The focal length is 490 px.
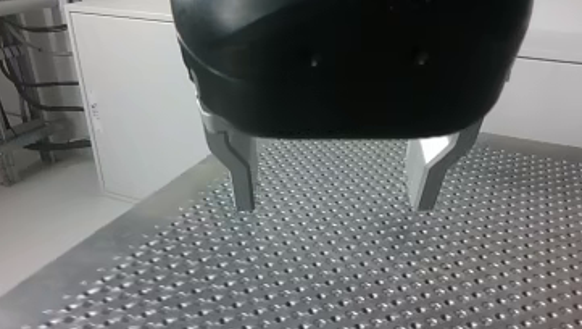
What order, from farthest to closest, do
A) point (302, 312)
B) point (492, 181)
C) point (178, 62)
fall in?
point (178, 62) > point (492, 181) > point (302, 312)

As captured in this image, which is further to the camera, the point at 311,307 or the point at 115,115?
the point at 115,115

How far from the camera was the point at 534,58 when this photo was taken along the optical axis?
3.629 ft

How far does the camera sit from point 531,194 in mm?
583

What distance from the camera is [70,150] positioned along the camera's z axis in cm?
232.9

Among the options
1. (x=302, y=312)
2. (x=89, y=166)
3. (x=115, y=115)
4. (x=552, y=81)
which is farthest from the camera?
(x=89, y=166)

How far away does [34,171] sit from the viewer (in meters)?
2.198

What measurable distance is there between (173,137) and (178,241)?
4.212 ft

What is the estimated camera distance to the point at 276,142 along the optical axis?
28.20 inches

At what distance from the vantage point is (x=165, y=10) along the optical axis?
1615 millimetres

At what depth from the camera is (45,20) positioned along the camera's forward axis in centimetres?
204.7

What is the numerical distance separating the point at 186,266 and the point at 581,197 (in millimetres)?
463

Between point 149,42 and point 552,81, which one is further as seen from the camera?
point 149,42

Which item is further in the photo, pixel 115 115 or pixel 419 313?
pixel 115 115

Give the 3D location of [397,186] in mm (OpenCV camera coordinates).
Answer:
(131, 27, 599)

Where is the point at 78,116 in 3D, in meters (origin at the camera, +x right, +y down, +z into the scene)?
(-0.932, -0.208, 2.175)

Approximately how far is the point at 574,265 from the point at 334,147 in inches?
13.43

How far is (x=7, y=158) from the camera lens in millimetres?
2037

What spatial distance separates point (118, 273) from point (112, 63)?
4.628ft

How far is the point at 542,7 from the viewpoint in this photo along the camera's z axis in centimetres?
116.9

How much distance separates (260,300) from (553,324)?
23.7cm

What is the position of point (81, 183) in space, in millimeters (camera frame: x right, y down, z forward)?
(-889, 79, 2093)

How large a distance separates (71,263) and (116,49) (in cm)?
136.2
